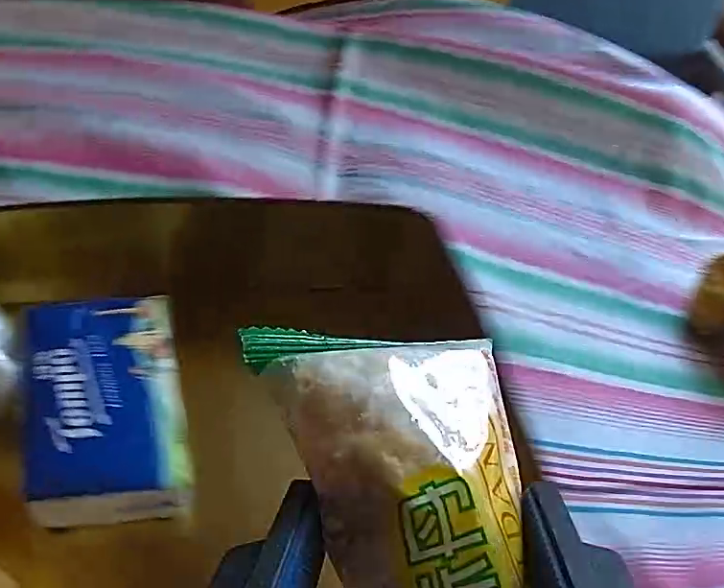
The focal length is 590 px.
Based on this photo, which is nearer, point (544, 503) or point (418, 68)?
point (544, 503)

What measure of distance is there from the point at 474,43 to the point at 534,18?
10.3cm

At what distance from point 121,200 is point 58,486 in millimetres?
104

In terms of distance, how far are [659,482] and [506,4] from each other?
2.563 feet

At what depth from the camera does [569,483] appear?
235mm

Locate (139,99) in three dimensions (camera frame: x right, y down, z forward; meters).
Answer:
(-0.133, -0.116, 0.319)

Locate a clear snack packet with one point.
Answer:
(426, 514)

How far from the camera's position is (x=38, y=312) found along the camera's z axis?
0.602 feet

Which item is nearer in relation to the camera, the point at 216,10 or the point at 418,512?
the point at 418,512

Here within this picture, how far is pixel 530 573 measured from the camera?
0.097 m

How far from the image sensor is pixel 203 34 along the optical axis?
0.370 meters

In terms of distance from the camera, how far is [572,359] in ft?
0.930

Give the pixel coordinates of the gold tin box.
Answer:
[291,255]

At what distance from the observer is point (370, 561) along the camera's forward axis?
102 millimetres

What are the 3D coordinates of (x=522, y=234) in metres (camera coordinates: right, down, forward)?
(0.092, -0.035, 0.332)

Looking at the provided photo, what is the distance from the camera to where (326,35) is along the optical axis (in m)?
0.395

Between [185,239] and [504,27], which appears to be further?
[504,27]

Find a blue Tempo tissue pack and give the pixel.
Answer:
(105, 409)

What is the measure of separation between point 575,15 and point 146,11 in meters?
0.701

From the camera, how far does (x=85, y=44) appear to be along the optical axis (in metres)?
0.339
